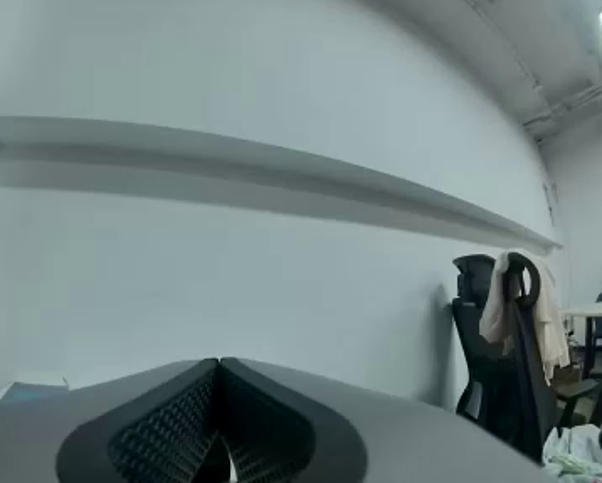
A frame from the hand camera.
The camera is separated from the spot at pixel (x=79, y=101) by 38 cm.
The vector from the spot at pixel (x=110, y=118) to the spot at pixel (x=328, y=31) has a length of 86 cm.
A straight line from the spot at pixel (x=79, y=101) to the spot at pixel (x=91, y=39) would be 22 cm long.
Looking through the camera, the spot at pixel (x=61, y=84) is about 36 cm away.
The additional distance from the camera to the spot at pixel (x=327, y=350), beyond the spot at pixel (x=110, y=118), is 38 cm.
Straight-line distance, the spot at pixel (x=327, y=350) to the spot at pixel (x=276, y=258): 34 cm.
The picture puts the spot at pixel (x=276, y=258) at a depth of 75 cm.
